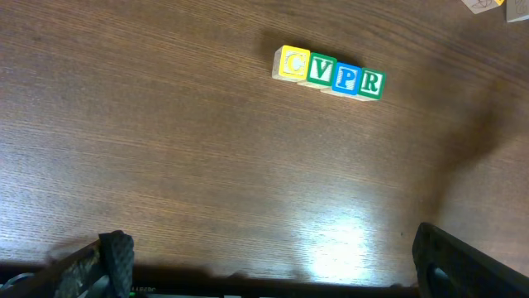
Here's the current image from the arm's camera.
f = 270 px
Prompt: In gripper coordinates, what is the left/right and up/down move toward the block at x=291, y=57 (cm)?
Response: Right by 2.7 centimeters, then up by 3.6 centimeters

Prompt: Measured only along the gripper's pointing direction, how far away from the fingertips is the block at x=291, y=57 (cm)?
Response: ~21.2 centimeters

